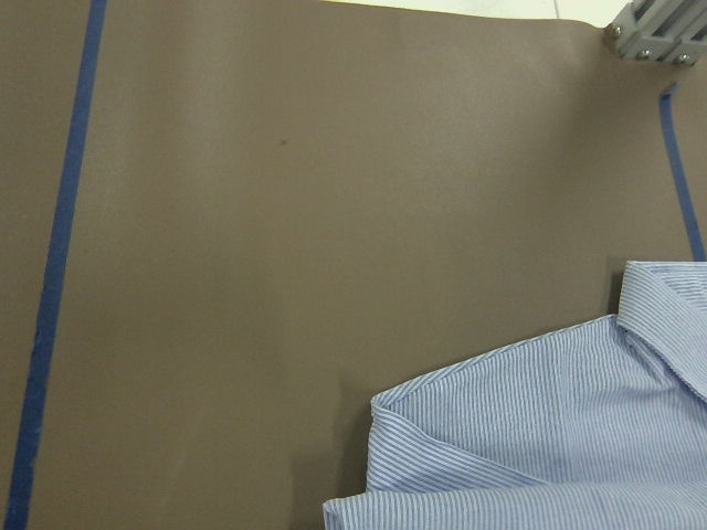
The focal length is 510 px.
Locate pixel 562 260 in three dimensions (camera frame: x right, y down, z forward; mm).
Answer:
(132, -5, 324)

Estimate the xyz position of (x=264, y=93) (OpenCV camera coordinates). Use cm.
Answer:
(-5.7, -11.2, 33.0)

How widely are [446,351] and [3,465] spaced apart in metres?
0.23

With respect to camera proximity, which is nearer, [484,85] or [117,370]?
[117,370]

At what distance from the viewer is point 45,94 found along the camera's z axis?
305 millimetres

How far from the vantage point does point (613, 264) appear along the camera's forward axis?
1.079 feet

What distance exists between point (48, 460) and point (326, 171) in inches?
8.36

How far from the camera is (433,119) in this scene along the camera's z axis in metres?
0.34

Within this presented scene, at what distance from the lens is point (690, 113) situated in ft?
1.25

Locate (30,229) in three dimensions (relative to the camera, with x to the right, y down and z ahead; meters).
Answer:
(-0.175, -0.021, 0.278)

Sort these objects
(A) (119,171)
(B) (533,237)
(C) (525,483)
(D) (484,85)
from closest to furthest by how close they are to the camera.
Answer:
(C) (525,483)
(A) (119,171)
(B) (533,237)
(D) (484,85)

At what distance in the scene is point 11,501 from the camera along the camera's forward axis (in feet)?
0.77

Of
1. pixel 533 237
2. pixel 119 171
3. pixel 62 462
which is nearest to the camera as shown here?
pixel 62 462

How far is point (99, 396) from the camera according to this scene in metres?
0.26

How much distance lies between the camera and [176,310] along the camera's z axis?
276 millimetres

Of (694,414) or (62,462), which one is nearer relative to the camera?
(62,462)

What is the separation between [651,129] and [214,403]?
0.35m

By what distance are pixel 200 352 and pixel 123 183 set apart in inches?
4.28

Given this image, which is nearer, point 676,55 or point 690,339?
point 690,339

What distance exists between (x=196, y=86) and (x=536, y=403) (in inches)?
10.99

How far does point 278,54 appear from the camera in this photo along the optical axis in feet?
1.12

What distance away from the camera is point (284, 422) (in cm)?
26.6

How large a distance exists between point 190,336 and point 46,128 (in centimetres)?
15.1
